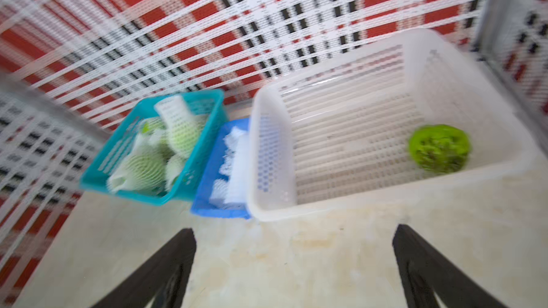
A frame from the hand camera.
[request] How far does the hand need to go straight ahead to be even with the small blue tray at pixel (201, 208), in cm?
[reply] 21.7
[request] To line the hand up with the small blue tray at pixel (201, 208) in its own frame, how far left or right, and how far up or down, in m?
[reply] left: 0.170 / down: 0.217
